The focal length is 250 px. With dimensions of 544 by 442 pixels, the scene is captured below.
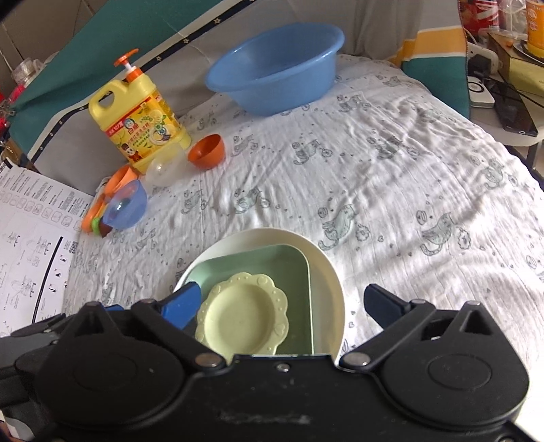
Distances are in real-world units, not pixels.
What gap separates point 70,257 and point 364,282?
73.2 centimetres

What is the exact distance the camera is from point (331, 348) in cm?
16.7

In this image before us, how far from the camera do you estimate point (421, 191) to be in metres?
0.231

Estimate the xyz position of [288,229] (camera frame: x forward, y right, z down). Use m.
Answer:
(0.269, 0.007, 0.005)

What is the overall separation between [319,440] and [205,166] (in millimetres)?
409

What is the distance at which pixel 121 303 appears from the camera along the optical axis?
0.309 m

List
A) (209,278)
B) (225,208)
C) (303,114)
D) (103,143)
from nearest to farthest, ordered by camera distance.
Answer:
(209,278) → (225,208) → (303,114) → (103,143)

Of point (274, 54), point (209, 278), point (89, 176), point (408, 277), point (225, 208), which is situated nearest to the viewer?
point (408, 277)

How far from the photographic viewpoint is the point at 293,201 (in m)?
0.292

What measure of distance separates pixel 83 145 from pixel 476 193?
0.906 m

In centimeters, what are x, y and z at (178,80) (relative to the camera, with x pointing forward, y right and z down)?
(51.9, -25.6, -35.9)

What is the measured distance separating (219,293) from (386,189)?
0.661 feet

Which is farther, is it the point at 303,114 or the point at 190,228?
the point at 303,114

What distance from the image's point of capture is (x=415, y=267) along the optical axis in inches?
7.56

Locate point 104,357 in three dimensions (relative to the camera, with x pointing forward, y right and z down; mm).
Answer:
(47, -46, 35)

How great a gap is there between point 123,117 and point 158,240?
0.272 metres

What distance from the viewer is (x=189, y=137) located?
19.94 inches

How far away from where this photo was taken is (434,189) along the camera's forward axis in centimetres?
22.7

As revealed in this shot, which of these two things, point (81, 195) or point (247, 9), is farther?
point (81, 195)

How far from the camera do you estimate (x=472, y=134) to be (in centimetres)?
24.1

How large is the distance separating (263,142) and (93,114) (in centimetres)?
37.8

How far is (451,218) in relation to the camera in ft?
0.666

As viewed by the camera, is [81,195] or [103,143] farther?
[81,195]
